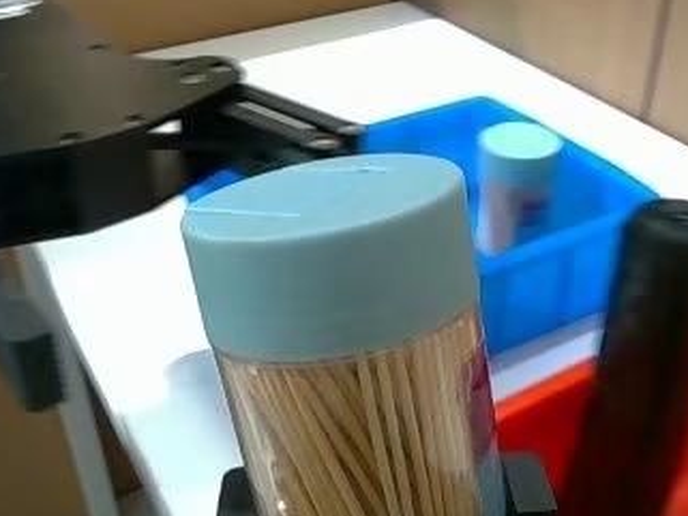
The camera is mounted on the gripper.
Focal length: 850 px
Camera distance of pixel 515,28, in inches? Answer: Roughly 32.6 inches.
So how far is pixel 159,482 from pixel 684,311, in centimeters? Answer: My estimate is 25.0 centimeters.
